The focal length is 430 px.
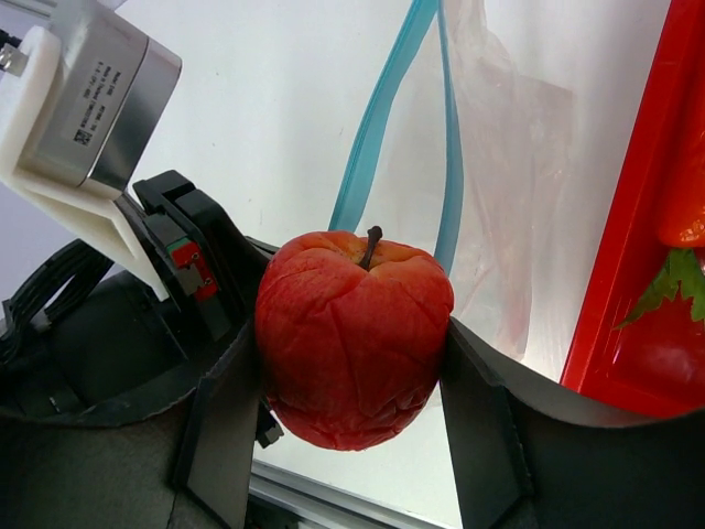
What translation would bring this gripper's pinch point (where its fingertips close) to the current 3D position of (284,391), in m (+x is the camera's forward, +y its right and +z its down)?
(-0.029, -0.018, 0.015)

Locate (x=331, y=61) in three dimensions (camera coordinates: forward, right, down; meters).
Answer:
(0.454, -0.027, -0.220)

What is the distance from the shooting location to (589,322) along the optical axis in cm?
25.4

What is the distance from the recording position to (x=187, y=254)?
0.127m

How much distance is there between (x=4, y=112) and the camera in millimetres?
100

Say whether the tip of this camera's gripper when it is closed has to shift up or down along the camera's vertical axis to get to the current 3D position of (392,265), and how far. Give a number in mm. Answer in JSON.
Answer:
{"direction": "up", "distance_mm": 21}

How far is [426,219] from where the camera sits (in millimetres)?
399

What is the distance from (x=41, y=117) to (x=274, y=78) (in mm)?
444

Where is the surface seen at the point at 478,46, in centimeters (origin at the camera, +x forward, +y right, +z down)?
(35.8, 10.2, -18.6)

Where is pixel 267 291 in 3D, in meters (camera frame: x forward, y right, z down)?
(0.120, -0.025, 0.006)

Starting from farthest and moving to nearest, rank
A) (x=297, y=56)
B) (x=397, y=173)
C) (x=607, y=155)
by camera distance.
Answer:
(x=297, y=56)
(x=397, y=173)
(x=607, y=155)

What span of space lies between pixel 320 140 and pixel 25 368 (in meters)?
0.384

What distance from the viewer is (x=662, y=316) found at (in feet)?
0.945

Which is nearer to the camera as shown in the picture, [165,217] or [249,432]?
[249,432]

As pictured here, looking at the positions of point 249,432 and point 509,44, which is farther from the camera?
point 509,44

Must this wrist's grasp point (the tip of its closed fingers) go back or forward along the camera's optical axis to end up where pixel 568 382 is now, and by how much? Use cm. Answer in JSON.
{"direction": "forward", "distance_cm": 11.5}

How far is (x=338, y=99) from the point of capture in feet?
1.480

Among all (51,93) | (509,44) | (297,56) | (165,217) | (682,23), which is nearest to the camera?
(51,93)

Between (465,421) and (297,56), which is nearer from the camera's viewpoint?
(465,421)

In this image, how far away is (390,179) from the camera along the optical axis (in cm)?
41.9

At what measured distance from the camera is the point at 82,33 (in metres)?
0.100

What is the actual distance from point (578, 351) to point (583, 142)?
159mm

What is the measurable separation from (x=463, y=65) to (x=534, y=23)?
6.1 cm

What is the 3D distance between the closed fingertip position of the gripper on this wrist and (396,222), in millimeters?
280

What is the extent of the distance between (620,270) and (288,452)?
0.436m

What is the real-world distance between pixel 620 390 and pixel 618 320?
6.1 cm

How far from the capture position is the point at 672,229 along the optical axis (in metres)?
0.256
